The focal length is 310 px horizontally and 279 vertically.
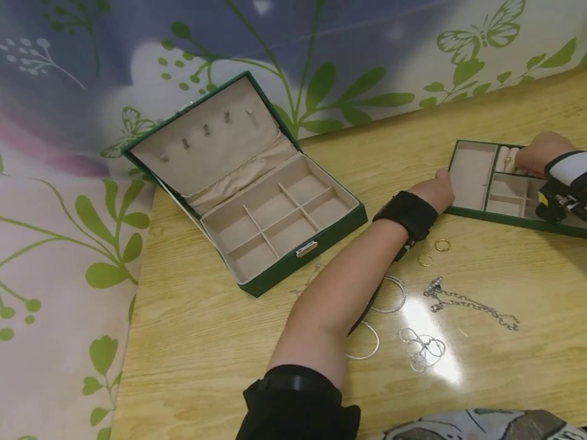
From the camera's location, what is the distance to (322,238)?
46.2cm

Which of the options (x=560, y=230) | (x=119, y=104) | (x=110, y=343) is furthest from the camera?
(x=119, y=104)

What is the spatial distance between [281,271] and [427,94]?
42.9 centimetres

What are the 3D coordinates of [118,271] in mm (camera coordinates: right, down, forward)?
(-286, 94, 536)

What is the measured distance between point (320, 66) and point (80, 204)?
1.470 feet

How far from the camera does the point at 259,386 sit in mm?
270

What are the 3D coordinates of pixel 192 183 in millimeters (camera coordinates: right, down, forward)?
(-167, -67, 533)

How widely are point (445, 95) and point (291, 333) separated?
1.710ft

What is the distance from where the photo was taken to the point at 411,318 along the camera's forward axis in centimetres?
40.3

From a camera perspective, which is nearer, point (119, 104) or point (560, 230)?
point (560, 230)

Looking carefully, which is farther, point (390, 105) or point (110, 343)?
point (390, 105)

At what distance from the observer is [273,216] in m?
0.56

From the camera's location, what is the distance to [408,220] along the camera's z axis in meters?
0.37

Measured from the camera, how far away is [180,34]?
436 mm

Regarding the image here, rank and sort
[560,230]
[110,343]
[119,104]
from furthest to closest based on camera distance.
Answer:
1. [119,104]
2. [110,343]
3. [560,230]

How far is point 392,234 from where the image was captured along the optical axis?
0.36 metres

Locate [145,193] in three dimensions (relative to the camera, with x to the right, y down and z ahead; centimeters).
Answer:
(-31.0, -6.2, 68.1)

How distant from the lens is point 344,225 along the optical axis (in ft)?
1.54

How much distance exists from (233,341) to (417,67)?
0.56m

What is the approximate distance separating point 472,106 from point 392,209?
0.39 meters

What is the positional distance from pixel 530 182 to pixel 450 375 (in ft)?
1.08

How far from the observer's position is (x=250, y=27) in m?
0.44

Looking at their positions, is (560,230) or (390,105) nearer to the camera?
(560,230)
